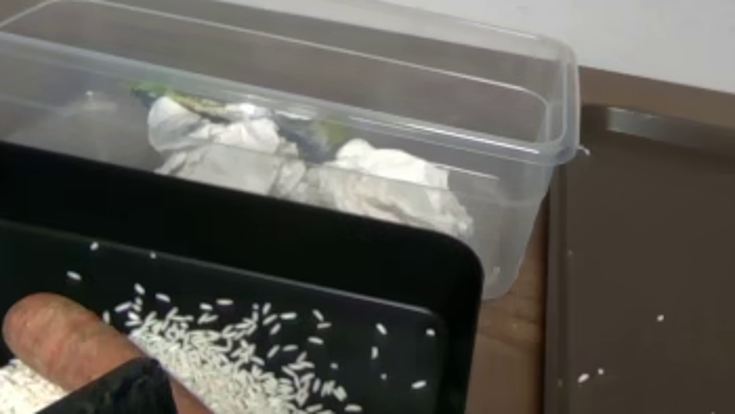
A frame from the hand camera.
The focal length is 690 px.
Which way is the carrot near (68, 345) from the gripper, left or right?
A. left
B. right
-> A
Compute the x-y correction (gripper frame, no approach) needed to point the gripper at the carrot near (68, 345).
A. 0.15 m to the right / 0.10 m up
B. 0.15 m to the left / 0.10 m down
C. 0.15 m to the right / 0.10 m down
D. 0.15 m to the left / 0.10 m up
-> B
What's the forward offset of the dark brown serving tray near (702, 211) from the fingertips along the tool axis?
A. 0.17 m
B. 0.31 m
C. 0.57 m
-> B
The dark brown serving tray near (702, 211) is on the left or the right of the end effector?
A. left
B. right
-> B
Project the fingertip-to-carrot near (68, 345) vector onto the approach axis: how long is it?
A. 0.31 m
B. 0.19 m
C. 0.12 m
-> C
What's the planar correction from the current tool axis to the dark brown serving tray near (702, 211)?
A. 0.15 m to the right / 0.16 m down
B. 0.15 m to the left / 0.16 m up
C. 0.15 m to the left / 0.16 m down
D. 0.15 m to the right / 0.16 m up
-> A
